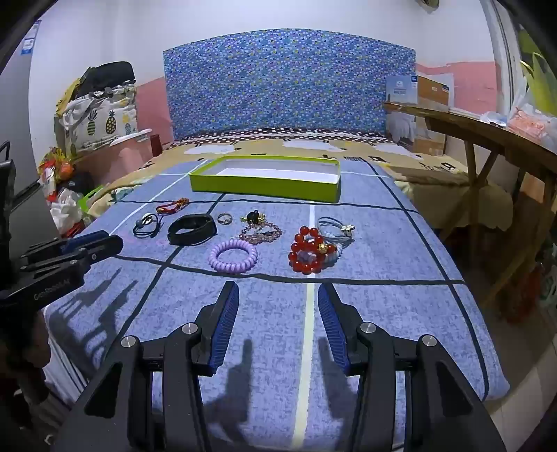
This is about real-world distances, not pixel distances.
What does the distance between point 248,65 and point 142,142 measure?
2.945ft

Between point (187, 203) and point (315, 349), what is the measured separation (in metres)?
0.316

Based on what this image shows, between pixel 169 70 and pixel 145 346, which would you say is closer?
pixel 145 346

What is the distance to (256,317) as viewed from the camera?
0.534 ft

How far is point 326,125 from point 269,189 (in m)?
1.344

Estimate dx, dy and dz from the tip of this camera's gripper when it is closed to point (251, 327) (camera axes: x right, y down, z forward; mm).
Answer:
(-21, 36, 26)

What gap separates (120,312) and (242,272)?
13.2 centimetres

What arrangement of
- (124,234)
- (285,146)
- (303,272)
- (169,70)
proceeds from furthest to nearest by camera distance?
(169,70)
(285,146)
(124,234)
(303,272)

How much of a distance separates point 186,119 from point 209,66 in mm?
460

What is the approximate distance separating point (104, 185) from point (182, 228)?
1.112 m

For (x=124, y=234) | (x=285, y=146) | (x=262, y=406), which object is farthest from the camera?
(x=285, y=146)

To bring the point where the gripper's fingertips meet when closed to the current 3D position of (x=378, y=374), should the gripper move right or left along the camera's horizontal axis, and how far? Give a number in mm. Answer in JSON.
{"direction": "right", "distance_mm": 31}

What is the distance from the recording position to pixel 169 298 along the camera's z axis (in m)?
0.175

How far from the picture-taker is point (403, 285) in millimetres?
181

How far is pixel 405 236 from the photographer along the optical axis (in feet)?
0.816

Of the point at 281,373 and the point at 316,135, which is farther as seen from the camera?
the point at 316,135

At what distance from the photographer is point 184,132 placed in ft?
4.792

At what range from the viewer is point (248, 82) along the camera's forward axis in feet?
4.103

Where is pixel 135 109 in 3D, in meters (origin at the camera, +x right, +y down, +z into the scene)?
(-0.906, -0.800, 0.978)

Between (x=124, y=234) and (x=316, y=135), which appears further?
(x=316, y=135)

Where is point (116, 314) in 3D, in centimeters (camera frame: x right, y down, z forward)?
(-15.5, 7.8, 15.3)

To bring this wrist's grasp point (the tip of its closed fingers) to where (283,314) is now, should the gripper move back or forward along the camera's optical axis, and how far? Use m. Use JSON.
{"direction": "forward", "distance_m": 0.036}

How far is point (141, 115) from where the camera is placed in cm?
132.7

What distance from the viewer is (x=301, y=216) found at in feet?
0.980

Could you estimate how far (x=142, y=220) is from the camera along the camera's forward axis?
0.297 metres

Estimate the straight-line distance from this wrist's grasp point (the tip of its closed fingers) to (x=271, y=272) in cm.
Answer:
8.1

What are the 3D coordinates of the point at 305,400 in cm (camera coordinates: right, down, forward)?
(1.8, 10.6, 10.5)
